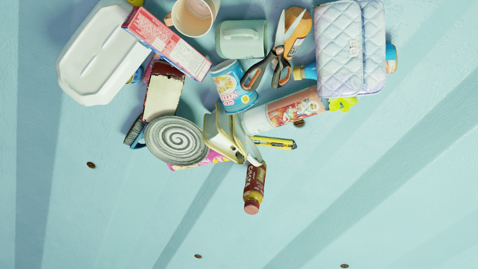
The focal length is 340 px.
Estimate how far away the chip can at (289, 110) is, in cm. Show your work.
Opposite edges: (242, 127), (326, 99)
Real span parallel to the image plane ≈ 21.8 cm
Apparent span = √((326 − 242)² + (127 − 99)²) = 89 px
Distance = focal length × real span ÷ apparent span = 340 × 21.8 ÷ 89 = 83.3 cm
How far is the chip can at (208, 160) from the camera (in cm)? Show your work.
Opposite edges: (166, 164), (221, 154)
Real span parallel to the image plane ≈ 16.1 cm
Apparent span = √((221 − 166)² + (164 − 154)²) = 56 px
Distance = focal length × real span ÷ apparent span = 340 × 16.1 ÷ 56 = 97.8 cm
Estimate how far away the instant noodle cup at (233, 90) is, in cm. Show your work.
Opposite edges: (221, 62), (245, 110)
Real span parallel to the image plane ≈ 12.9 cm
Apparent span = √((245 − 221)² + (110 − 62)²) = 54 px
Distance = focal length × real span ÷ apparent span = 340 × 12.9 ÷ 54 = 81.2 cm
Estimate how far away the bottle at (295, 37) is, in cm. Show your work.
Opposite edges: (289, 7), (290, 59)
Real span parallel to the image plane ≈ 11.4 cm
Apparent span = √((290 − 289)² + (59 − 7)²) = 52 px
Distance = focal length × real span ÷ apparent span = 340 × 11.4 ÷ 52 = 74.5 cm
